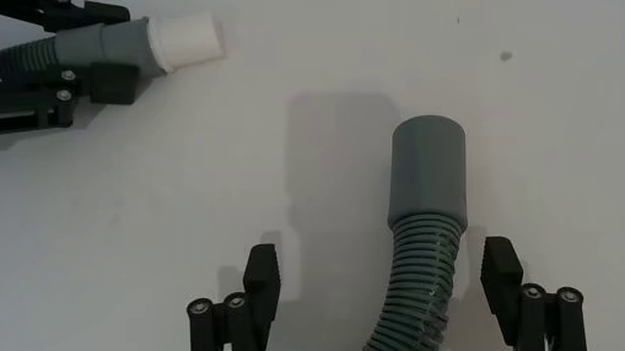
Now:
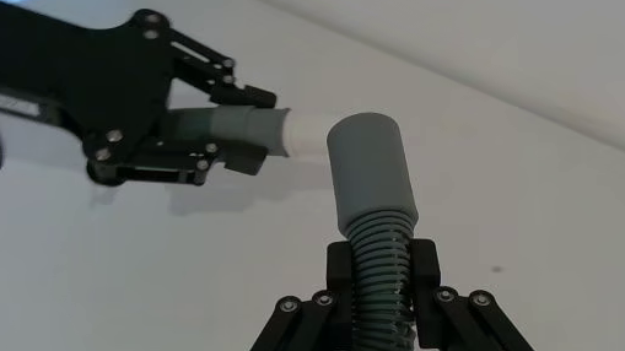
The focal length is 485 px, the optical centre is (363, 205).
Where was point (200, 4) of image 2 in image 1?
out of view
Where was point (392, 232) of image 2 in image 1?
moved
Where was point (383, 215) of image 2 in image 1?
moved
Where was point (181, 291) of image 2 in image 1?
[82, 151]
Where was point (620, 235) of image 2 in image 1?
out of view
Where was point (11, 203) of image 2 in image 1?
out of view
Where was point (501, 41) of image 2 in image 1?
out of view
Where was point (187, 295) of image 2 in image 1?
[92, 155]
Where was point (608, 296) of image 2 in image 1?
out of view
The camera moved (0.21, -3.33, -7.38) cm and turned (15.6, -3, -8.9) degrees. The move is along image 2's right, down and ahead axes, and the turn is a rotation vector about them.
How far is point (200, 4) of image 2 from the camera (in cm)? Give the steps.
In image 1: out of view, so can't triangulate
Depth by eye ≈ 46.3 cm
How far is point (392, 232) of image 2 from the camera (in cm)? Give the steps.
In image 1: it moved, so can't triangulate
Depth by eye ≈ 16.3 cm
